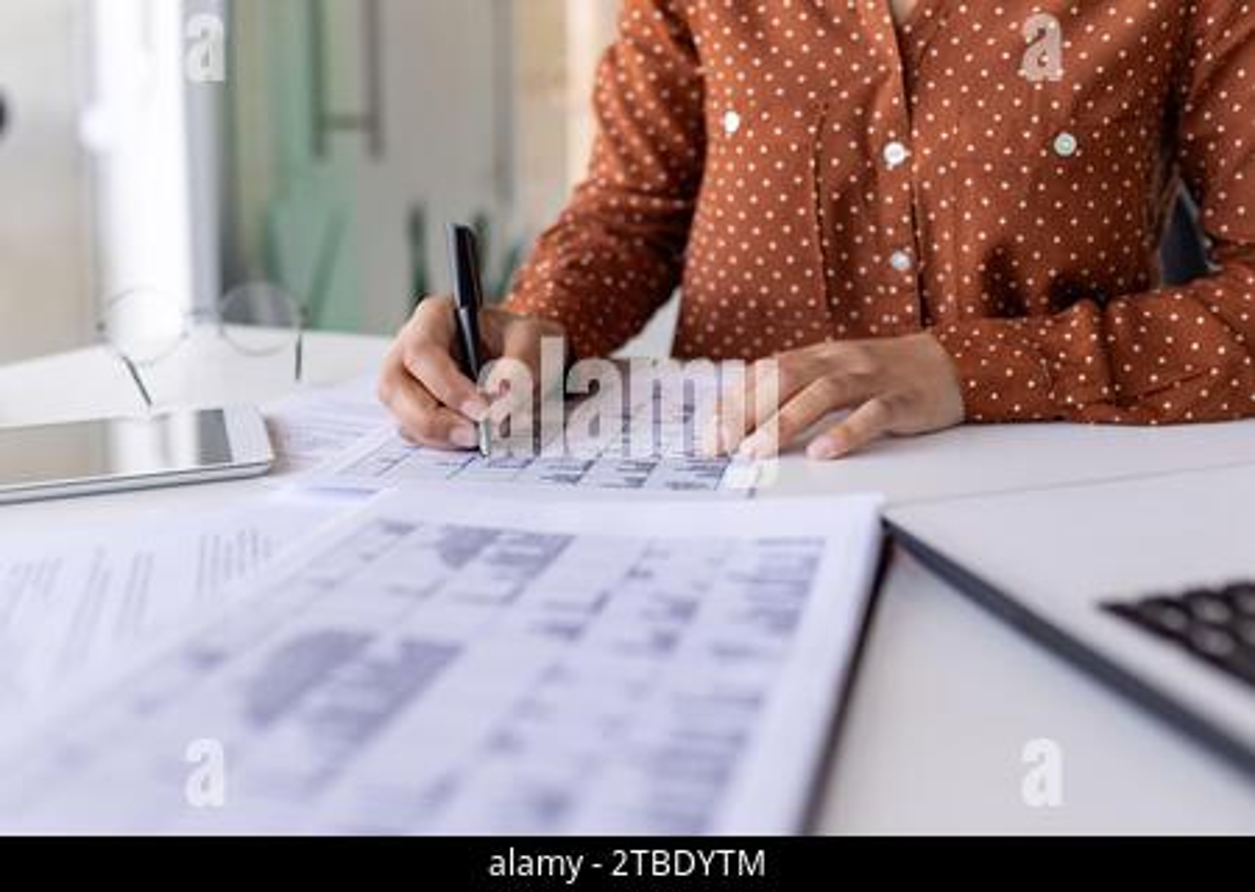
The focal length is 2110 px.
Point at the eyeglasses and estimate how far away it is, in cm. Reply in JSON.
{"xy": [177, 324], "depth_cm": 148.5}
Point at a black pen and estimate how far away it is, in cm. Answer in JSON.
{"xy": [469, 310], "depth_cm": 117.0}
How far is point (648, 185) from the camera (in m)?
1.457
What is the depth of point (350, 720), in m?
0.764
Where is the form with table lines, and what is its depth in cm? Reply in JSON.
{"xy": [581, 452], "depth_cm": 107.7}
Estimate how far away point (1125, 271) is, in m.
1.335
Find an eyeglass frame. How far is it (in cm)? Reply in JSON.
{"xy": [188, 333], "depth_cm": 146.2}
